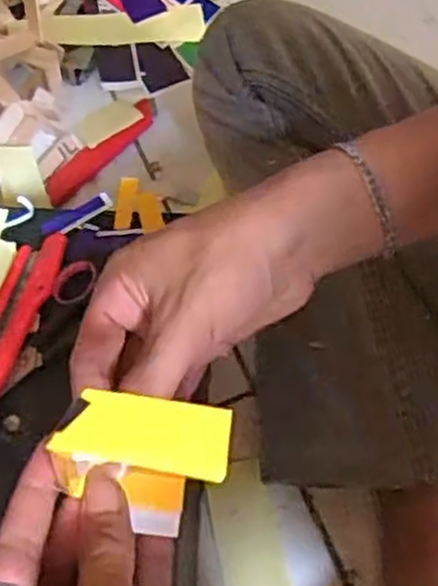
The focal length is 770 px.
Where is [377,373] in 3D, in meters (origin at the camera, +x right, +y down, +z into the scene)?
(0.102, 0.048, 0.527)

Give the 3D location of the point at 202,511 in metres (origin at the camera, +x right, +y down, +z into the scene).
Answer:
(-0.013, 0.139, 0.545)

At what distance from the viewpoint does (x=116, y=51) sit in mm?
714

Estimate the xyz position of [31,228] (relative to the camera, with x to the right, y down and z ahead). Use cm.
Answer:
(-12.2, -4.2, 49.1)

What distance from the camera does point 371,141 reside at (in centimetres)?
36.3

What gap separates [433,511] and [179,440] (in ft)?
0.974

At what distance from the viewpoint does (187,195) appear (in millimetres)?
658

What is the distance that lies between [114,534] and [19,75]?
1.768 ft

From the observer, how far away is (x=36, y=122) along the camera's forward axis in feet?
2.271

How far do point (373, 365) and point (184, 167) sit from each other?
249 millimetres

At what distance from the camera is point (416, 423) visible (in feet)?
1.696

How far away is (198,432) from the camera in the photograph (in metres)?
0.241

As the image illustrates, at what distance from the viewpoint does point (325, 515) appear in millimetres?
543

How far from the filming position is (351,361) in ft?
1.742

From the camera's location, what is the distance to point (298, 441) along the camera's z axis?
1.727ft

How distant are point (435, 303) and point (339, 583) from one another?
7.11 inches

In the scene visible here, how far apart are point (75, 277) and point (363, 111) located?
0.770 feet
